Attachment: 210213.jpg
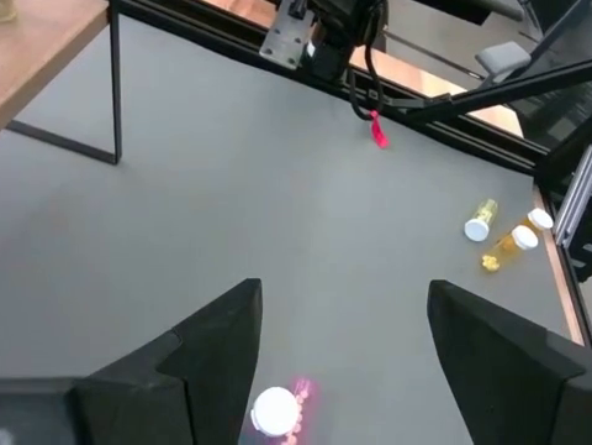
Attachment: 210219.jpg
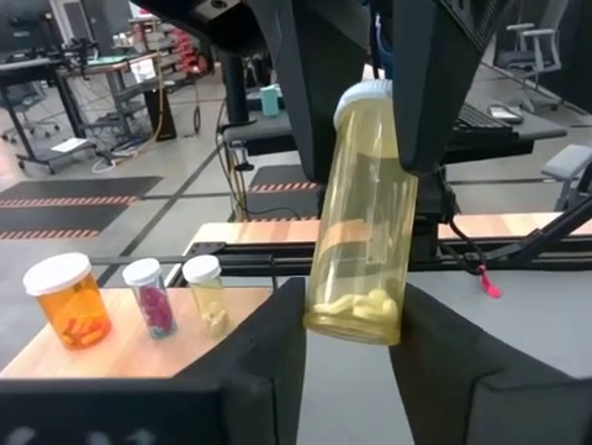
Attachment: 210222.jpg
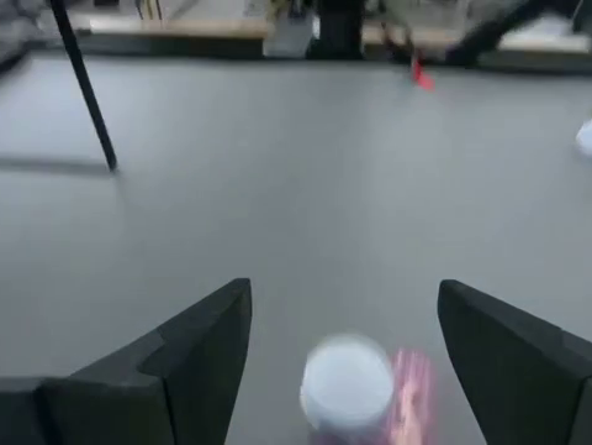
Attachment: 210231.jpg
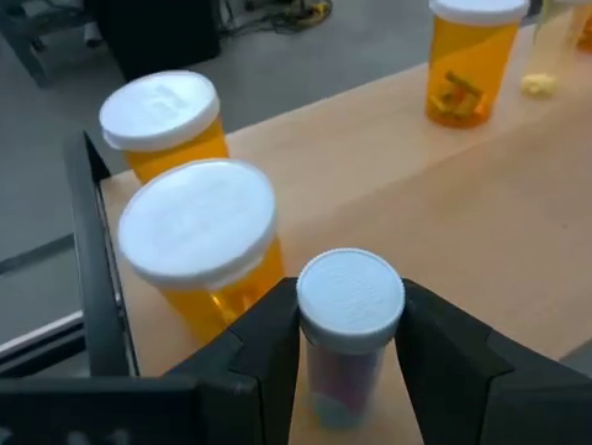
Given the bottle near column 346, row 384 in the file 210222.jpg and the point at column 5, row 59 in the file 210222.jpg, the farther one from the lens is the point at column 5, row 59 in the file 210222.jpg.
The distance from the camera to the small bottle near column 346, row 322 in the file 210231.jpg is 0.09 metres.
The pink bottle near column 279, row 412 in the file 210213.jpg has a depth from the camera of 0.23 metres.
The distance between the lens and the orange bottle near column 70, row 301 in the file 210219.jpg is 0.30 metres.
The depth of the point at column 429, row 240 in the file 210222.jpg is 0.24 metres.
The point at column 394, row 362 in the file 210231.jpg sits 0.14 metres from the camera.
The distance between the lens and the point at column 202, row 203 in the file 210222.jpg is 0.27 metres.
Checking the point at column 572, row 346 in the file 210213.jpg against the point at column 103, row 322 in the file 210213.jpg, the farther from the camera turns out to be the point at column 103, row 322 in the file 210213.jpg.
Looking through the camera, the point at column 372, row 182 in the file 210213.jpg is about 0.46 metres away.
